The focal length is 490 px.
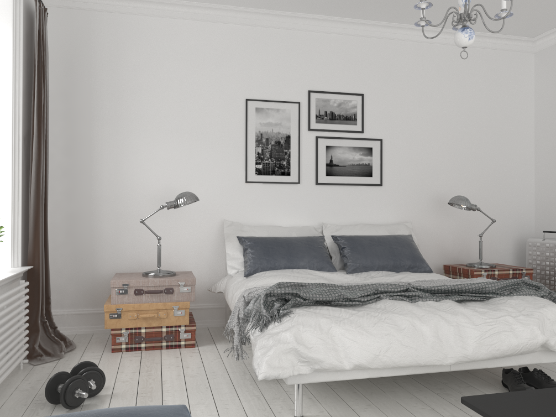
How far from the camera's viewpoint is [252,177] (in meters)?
4.74

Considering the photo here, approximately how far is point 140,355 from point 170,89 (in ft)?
7.82

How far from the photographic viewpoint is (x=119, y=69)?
446cm

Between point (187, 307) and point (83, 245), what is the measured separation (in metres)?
1.22

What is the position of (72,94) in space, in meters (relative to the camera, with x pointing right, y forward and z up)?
(-1.83, 4.36, 1.01)

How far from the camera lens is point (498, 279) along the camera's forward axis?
4.58m

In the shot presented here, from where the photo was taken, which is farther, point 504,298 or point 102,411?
point 504,298

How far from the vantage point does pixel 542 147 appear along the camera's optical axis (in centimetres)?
542

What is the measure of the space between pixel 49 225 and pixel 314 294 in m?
2.67

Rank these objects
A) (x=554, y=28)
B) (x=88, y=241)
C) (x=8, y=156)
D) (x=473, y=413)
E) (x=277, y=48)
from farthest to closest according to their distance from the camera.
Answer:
1. (x=554, y=28)
2. (x=277, y=48)
3. (x=88, y=241)
4. (x=8, y=156)
5. (x=473, y=413)

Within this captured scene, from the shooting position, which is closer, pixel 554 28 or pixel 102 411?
pixel 102 411

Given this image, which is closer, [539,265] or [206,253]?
[206,253]

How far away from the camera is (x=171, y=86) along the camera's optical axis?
4.57 meters

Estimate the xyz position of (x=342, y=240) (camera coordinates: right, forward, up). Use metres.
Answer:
(0.59, 4.48, -0.29)

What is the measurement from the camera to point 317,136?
490cm

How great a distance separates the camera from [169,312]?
385 centimetres

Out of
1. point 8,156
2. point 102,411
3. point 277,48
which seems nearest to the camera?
point 102,411

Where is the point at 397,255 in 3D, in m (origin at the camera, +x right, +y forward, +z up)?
(1.06, 4.37, -0.42)

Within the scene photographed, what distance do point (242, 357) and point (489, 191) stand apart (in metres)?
3.56

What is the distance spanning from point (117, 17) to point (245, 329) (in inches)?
124

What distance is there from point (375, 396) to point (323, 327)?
2.23ft

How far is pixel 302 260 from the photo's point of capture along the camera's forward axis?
416 centimetres

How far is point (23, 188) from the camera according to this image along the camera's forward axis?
3670 millimetres
